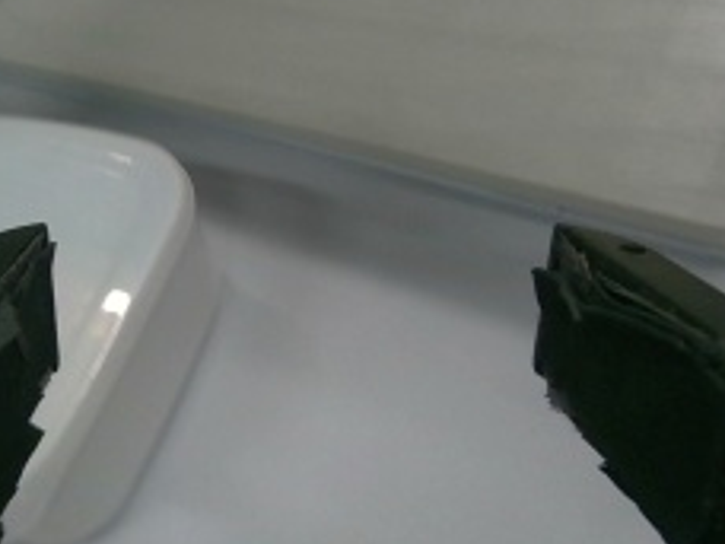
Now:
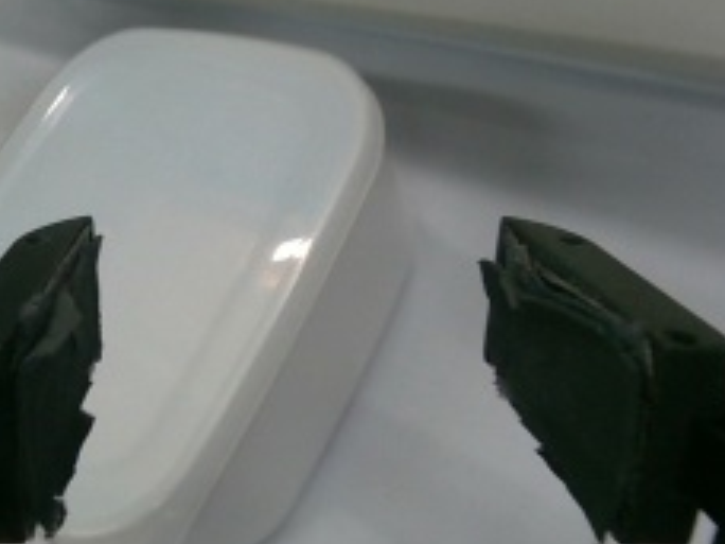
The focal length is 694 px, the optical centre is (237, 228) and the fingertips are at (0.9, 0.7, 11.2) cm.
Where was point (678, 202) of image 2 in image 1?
[445, 273]
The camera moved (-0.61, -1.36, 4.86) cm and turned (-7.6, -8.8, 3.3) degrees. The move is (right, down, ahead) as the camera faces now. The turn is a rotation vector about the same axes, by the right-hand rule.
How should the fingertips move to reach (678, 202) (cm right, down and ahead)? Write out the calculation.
In image 1: (445, 273)
Lens distortion: small
With the camera's turn undone = (445, 273) rotated by (7.6, 8.8, -3.3) degrees = (568, 165)
Parallax in x = 568 - 678 = -110 px
Pixels from centre = 568 - 237 = 331 px
Depth = (focal length · move right - pixels from centre · move ahead) / parallax = (694 · (-0.61) - 331 · 4.86) / (-110) = (-423.34 - 1608.66) / (-110) = -2032 / (-110) = 18.5 cm
Right of the camera = (x - centre x) · depth / focal length = (678 - 237) · 18.5 / 694 = 11.8 cm
Down from the camera = (y - centre y) · depth / focal length = (202 - 228) · 18.5 / 694 = -0.7 cm
Offset = (right, down, depth) - fingertips = (11.8, -0.7, 18.5) - (0.9, 0.7, 11.2) = (10.9, -1.4, 7.3) cm
If I closed now, would that point be between the fingertips? no
